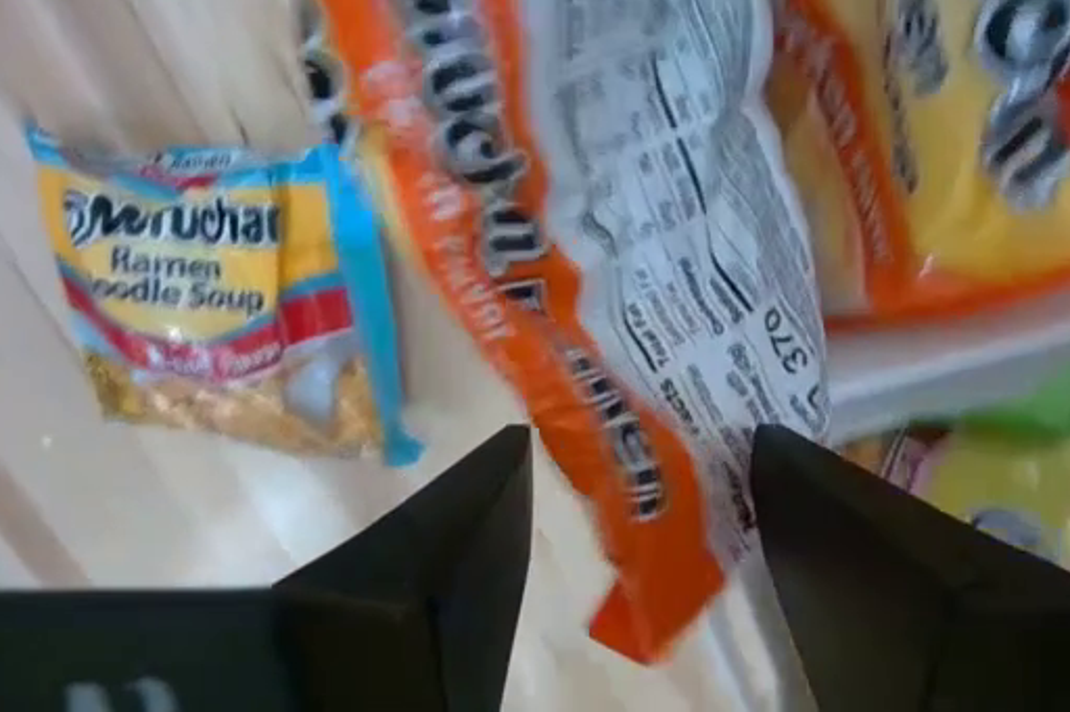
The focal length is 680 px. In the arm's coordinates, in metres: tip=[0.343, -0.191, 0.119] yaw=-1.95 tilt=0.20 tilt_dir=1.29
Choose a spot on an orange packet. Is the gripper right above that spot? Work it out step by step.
Orange packet: pixel (615, 318)
Spot straight below the gripper: (643, 453)
Error right in the image ≈ -0.005 m
Error up in the image ≈ 0.024 m
Image right, in the arm's axes = (cos(yaw), sin(yaw)) = (cos(-1.95), sin(-1.95)) = (-0.370, -0.929)
Image up, in the arm's axes = (-sin(yaw), cos(yaw)) = (0.929, -0.370)
Move = error right × image right + error up × image up = -0.005 × (-0.370, -0.929) + 0.024 × (0.929, -0.370) = (0.024, -0.004) m
Target = tip + move = (0.343, -0.191) + (0.024, -0.004) = (0.367, -0.195) m
Length of the move = √(0.024² + (-0.004)²) = 0.024 m
Lined up (within 0.02 m)? 0.024 ≥ 0.02, so no
